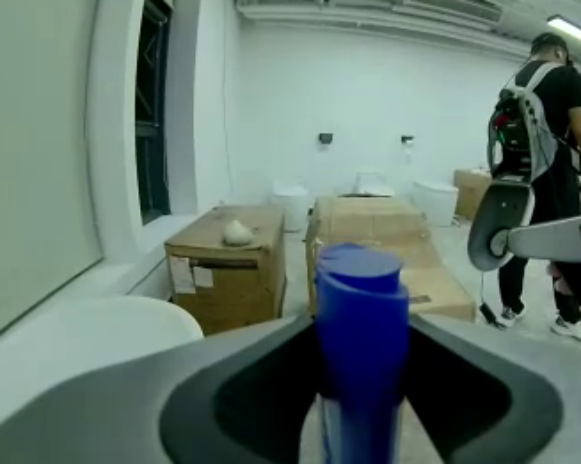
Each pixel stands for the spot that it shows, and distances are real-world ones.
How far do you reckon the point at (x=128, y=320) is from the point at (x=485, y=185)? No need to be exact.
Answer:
334 centimeters
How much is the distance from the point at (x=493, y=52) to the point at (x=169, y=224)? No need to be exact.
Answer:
424 centimeters
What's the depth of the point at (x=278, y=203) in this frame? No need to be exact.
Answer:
270 centimeters
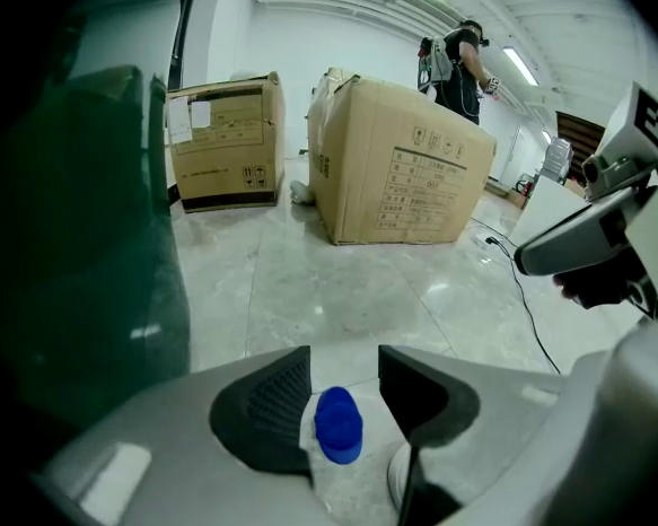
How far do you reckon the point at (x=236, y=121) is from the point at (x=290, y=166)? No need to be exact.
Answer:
118 centimeters
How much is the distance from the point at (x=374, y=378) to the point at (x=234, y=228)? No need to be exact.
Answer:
61 centimeters
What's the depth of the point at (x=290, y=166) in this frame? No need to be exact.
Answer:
156 centimeters
